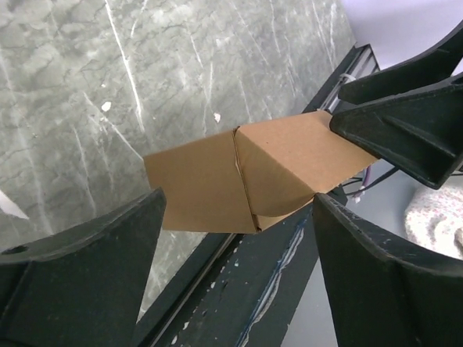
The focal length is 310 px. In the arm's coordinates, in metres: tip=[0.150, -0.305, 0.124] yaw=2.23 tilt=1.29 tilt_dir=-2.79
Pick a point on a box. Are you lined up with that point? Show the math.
Box: pixel (250, 171)
Where the gripper would land if lowered straight down: (130, 212)
Error right in the picture ≈ 0.012 m
Error up in the picture ≈ 0.015 m
Picture right, in the arm's axes = (cos(yaw), sin(yaw)) = (cos(2.23), sin(2.23)) = (-0.612, 0.790)
Picture up, in the arm's axes = (-sin(yaw), cos(yaw)) = (-0.790, -0.612)
Move = error right × picture right + error up × picture up = 0.012 × (-0.612, 0.790) + 0.015 × (-0.790, -0.612) = (-0.019, 0.000) m
Target = tip + move = (0.150, -0.305) + (-0.019, 0.000) = (0.131, -0.305) m
Distance to move = √((-0.019)² + 0.000²) = 0.019 m
Lined up (within 0.02 m)? 0.019 < 0.02, so yes
